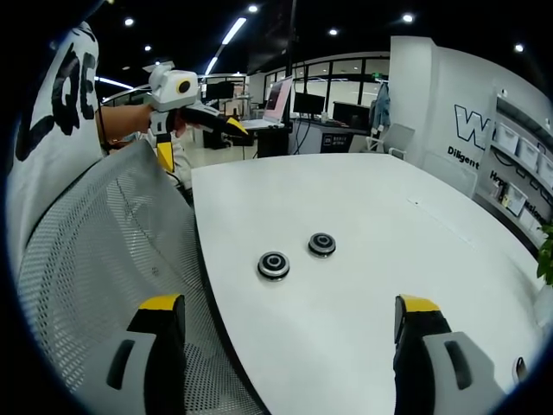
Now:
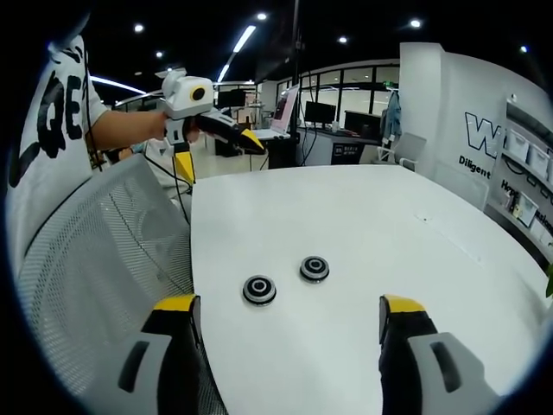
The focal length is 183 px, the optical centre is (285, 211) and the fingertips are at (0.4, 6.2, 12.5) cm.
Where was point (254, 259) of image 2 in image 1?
[263, 237]
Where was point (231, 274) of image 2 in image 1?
[243, 252]
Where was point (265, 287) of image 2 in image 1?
[280, 262]
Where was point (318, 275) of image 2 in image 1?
[326, 249]
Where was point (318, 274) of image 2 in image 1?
[326, 248]
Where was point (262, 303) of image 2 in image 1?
[277, 277]
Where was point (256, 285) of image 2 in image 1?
[271, 260]
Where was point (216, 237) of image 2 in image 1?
[222, 219]
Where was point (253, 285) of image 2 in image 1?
[268, 260]
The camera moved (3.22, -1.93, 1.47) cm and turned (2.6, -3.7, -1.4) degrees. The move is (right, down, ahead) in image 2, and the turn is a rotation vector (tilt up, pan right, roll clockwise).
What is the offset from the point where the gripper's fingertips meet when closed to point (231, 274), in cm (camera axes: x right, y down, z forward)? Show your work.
In image 1: (243, 252)
Lens distortion: too large to triangulate
Estimated depth ≈ 25.8 cm
Right of the camera ≈ -8.2 cm
Down from the camera ≈ 9.5 cm
From the fingertips = (right, down, depth) - fingertips = (-8.2, 9.5, 25.8) - (0.4, 6.2, 12.5) = (-8.6, 3.3, 13.3) cm
Between the fingers? no
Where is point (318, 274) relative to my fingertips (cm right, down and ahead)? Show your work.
In image 1: (326, 248)
Lens distortion: small
Without the rotation = (326, 248) rotated by (-2.6, 3.7, 1.4) degrees = (338, 259)
Parallax in x = 338 - 318 = 20 px
Pixels from centre = 338 - 285 = 53 px
Depth = (focal length · move right - pixels from centre · move ahead) / parallax = (183 · 3.22 - 53 · 1.47) / 20 = (589.26 - 77.91) / 20 = 511.35 / 20 = 25.6 cm
Right of the camera ≈ 4.9 cm
Down from the camera ≈ 9.2 cm
From the fingertips = (right, down, depth) - fingertips = (4.9, 9.2, 25.6) - (0.4, 6.2, 12.5) = (4.5, 3.0, 13.1) cm
Between the fingers? no
